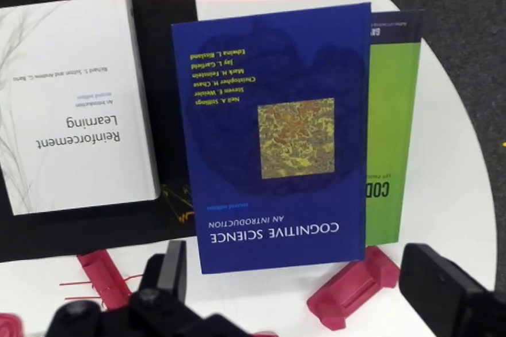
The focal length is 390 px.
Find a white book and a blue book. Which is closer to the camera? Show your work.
White book: at (65, 109), depth ~ 46.9 cm
Blue book: at (278, 138), depth ~ 39.9 cm
Depths: 39.9 < 46.9
Closer: blue book
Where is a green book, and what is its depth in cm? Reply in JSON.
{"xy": [390, 126], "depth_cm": 43.2}
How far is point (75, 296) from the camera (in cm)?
59.1
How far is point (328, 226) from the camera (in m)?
0.428
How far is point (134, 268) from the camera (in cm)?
57.6
